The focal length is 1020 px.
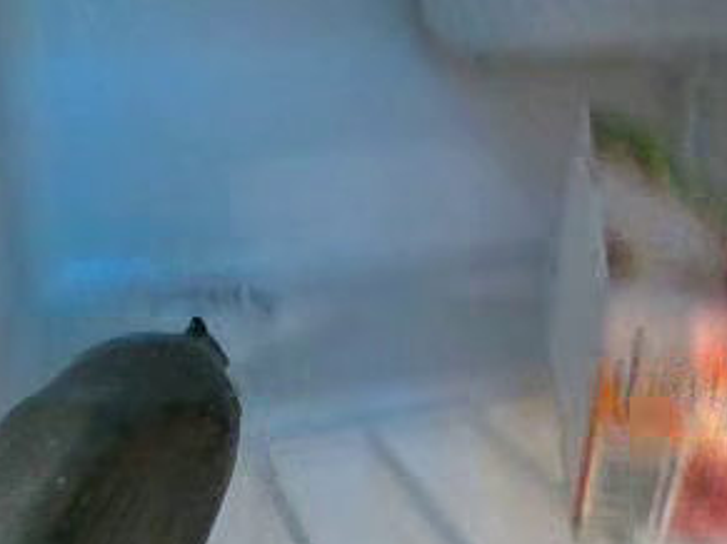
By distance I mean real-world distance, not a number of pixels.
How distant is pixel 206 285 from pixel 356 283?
0.060 meters

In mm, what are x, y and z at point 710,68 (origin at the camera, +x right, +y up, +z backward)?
(153, 90, -432)

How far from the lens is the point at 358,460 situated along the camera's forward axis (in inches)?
11.16

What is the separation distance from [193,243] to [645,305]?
252 millimetres

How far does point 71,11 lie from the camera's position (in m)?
0.363

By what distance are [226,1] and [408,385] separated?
6.21 inches

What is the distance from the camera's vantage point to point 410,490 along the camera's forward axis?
0.873 feet

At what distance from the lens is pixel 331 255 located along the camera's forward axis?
410 mm

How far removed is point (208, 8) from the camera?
376 mm

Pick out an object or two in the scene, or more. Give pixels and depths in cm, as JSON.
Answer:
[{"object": "carton", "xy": [710, 405], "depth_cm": 17.5}]

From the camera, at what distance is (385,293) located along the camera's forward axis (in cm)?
41.5

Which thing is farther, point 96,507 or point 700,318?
point 700,318

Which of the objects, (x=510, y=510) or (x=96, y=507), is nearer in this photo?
(x=96, y=507)

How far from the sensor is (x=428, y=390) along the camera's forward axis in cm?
32.4

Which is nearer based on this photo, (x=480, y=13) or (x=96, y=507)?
(x=96, y=507)

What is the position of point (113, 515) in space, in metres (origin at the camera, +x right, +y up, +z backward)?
(-0.018, -0.017, -0.074)

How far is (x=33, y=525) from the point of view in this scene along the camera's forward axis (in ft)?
0.220

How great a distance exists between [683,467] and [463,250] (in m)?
0.245
